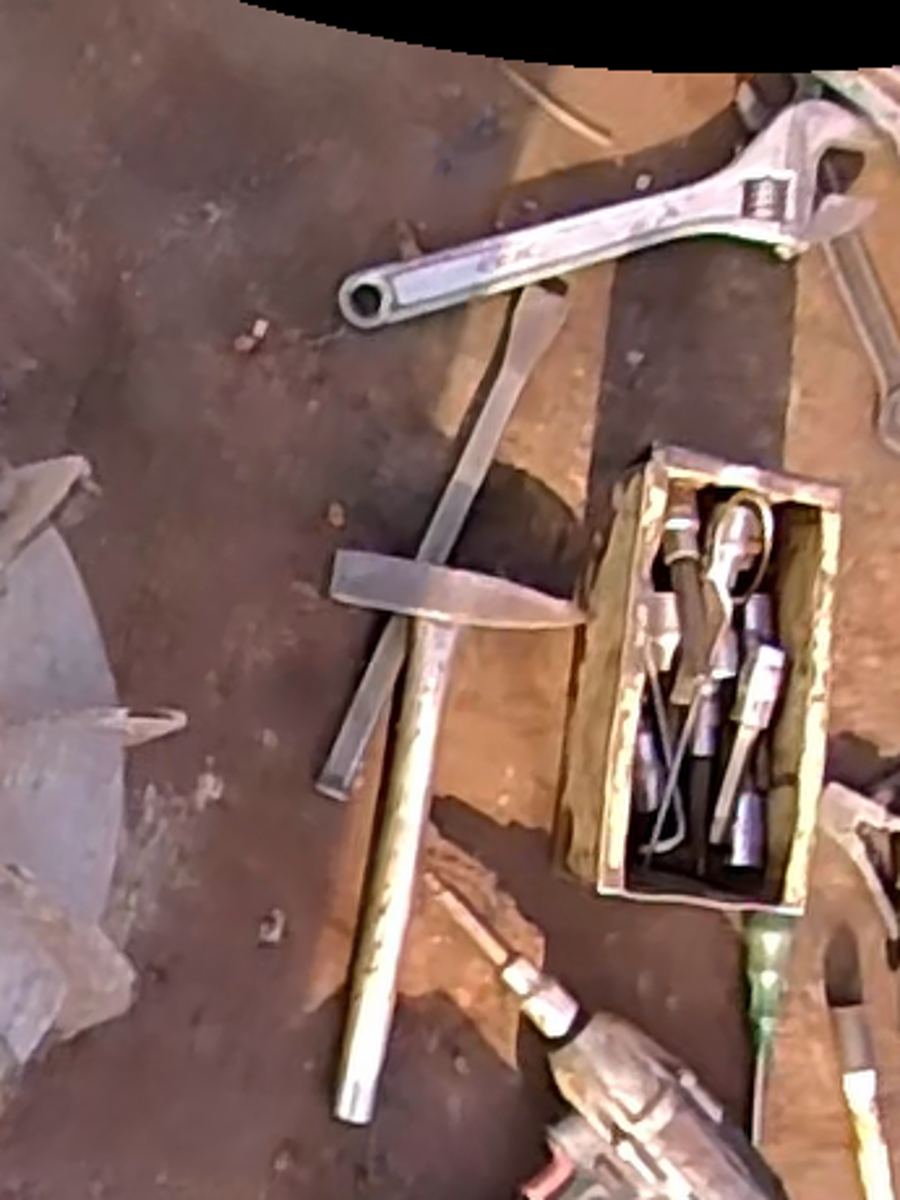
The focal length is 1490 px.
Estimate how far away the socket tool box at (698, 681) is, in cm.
74.2
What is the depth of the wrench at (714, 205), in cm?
77.6
